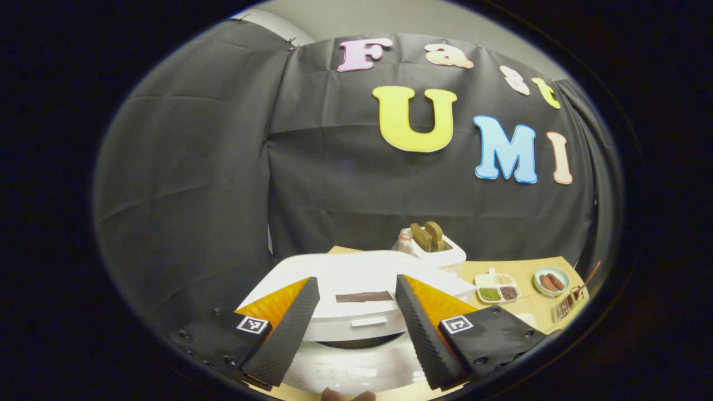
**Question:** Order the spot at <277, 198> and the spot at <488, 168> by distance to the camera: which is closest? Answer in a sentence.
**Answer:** The closer one is the spot at <488, 168>.

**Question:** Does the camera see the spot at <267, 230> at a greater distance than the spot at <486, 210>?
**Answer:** Yes

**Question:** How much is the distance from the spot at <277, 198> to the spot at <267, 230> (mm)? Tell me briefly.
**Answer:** ~185mm

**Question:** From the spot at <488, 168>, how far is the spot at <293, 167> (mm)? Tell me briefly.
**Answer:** Roughly 728mm.

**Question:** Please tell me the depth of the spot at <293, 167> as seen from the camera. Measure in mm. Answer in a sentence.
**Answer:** It's roughly 669mm from the lens.

